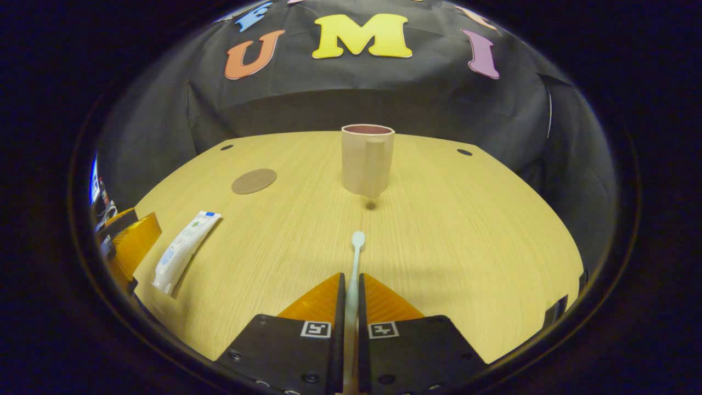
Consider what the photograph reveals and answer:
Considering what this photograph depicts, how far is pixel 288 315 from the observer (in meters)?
0.08

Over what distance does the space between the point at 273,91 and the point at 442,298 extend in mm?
782

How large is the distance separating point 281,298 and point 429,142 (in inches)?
23.65

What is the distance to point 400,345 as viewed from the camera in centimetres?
5.4

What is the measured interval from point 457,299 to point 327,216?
0.19m

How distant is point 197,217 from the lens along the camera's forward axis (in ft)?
0.68

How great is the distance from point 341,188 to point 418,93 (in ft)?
1.68

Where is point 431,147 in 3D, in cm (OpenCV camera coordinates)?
(24.3, -22.9, 47.1)

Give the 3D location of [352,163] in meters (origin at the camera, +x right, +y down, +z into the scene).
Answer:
(0.003, -0.080, 0.242)

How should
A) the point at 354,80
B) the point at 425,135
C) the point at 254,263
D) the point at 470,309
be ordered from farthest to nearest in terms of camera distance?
the point at 425,135
the point at 354,80
the point at 254,263
the point at 470,309

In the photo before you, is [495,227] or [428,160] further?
[428,160]

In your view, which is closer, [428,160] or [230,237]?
[230,237]

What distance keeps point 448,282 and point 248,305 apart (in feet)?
0.64

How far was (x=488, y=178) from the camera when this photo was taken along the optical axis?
1.100ft

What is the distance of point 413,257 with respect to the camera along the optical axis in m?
0.18

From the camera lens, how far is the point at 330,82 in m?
0.45

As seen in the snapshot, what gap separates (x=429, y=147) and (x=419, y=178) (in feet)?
0.81

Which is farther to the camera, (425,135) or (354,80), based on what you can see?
(425,135)

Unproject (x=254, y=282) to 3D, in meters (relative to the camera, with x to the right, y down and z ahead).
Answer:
(-0.095, 0.076, 0.149)

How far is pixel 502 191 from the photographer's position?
29.2 cm

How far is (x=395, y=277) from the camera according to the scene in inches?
6.26

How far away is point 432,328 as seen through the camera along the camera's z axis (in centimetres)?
6.3

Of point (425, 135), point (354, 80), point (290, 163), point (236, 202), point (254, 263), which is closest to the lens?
point (254, 263)
